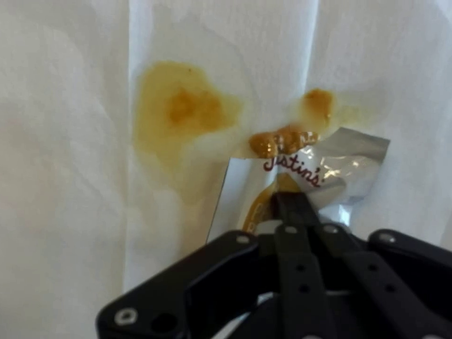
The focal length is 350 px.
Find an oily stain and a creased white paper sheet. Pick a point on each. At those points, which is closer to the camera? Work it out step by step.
Oily stain: at (185, 111), depth ≈ 16.7 cm
Creased white paper sheet: at (89, 224), depth ≈ 18.8 cm
Comparison: 16.7 < 18.8
Answer: oily stain
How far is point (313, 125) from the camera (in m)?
0.167
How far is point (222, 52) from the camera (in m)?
0.159
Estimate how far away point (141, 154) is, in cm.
17.5
